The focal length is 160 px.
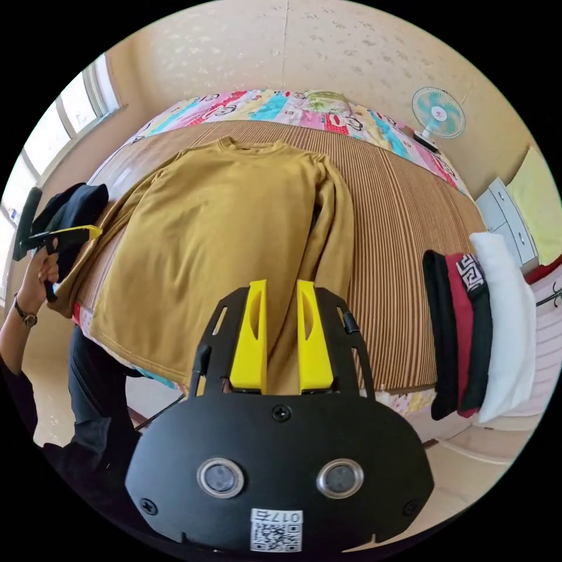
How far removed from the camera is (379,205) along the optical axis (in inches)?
14.20

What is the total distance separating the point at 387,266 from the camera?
0.31 metres

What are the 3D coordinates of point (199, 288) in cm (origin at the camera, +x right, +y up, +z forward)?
(-13.5, -0.2, 25.6)

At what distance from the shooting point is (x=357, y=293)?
0.28 m

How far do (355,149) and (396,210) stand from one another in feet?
1.06

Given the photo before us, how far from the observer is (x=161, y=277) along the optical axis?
26.0 cm

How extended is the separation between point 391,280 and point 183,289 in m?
0.40

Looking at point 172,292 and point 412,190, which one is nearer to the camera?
point 172,292

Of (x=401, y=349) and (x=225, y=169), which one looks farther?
(x=225, y=169)

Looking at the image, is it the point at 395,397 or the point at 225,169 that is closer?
the point at 395,397

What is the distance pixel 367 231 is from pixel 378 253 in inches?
2.23

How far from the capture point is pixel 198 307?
0.25m

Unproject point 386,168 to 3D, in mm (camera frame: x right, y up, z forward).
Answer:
(386, 432, 433)

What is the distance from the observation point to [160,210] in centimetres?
30.7

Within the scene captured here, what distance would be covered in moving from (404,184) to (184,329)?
0.76 m

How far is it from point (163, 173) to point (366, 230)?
565mm

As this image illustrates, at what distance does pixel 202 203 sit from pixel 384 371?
1.607 feet

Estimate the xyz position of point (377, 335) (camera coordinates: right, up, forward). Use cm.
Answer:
(17.4, -8.6, 25.7)

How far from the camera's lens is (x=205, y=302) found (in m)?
0.24

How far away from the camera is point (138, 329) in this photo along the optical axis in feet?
0.74

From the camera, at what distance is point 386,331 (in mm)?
262
